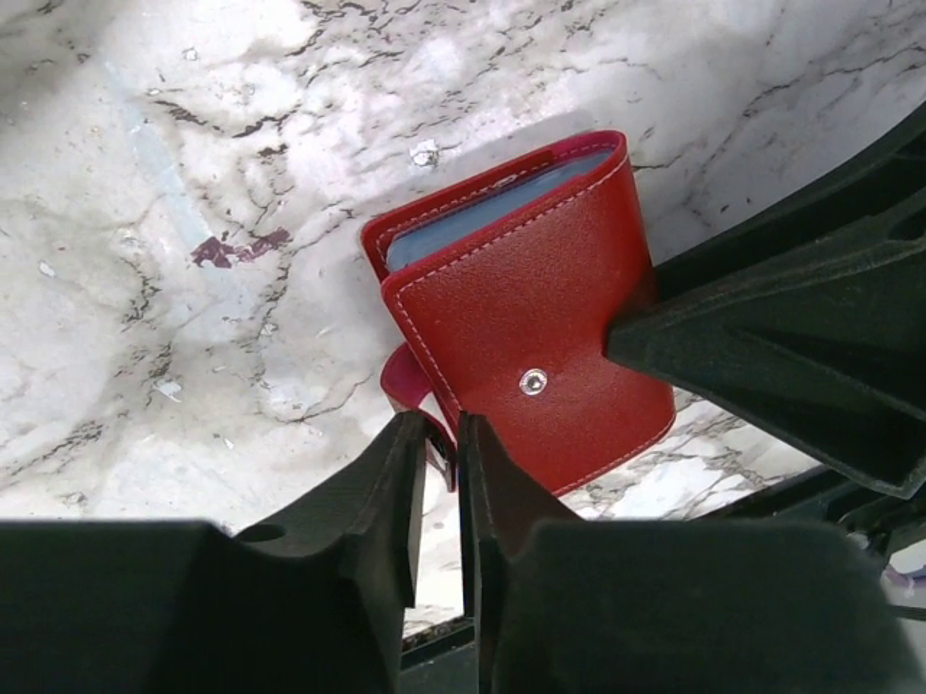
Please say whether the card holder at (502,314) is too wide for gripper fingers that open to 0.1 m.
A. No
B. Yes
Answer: A
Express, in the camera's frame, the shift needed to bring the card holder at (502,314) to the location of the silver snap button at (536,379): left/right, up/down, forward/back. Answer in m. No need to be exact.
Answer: Right 0.01 m, down 0.02 m, forward 0.02 m
